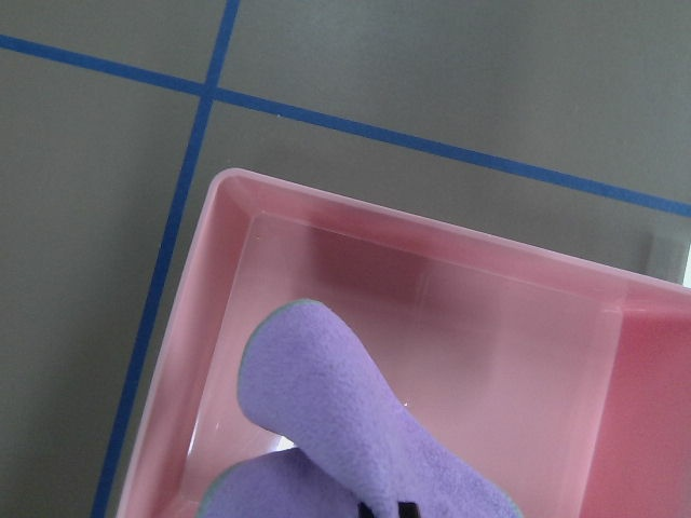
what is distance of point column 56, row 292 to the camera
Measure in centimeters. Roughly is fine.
38 centimetres.
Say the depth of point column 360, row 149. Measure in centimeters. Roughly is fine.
39 centimetres.
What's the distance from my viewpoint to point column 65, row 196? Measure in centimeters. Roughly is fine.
38 centimetres.
